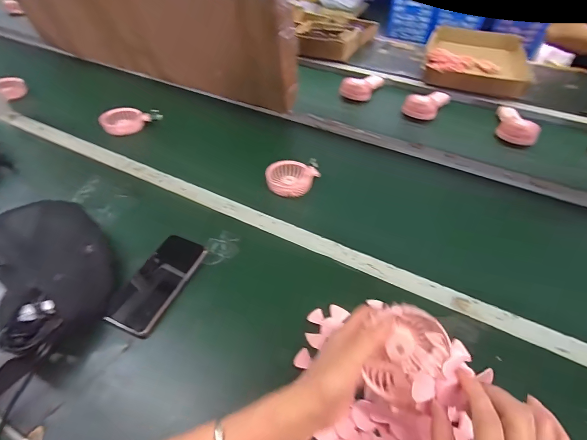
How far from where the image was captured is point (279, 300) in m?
0.630

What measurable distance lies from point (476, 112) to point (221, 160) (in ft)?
2.548

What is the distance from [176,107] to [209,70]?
201 millimetres

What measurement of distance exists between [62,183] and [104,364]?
0.452 m

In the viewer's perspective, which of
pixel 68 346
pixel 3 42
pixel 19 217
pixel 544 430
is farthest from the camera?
pixel 3 42

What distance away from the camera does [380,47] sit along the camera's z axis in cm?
126.3

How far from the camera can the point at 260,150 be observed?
41.99 inches

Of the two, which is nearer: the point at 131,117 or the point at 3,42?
the point at 131,117

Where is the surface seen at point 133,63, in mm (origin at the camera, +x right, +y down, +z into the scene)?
(-470, -461, 979)

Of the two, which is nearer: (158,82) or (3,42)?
(158,82)

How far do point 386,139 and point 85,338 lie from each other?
0.728 m

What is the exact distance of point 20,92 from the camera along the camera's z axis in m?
0.942

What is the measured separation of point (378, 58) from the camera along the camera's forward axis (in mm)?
1214

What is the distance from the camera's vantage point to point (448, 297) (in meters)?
0.493

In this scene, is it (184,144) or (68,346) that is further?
(184,144)

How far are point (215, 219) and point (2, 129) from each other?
22.70 inches

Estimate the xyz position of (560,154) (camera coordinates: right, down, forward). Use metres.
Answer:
(0.644, -0.158, 0.802)

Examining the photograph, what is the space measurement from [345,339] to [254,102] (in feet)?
2.525

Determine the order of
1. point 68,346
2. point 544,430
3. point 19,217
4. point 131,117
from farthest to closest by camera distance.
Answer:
point 131,117
point 19,217
point 68,346
point 544,430

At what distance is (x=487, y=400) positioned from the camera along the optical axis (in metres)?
0.262

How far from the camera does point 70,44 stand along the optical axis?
1.007 m

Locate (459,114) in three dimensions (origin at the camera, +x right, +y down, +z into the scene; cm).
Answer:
(45.8, -29.1, 92.0)

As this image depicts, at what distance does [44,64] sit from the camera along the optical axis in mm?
1375
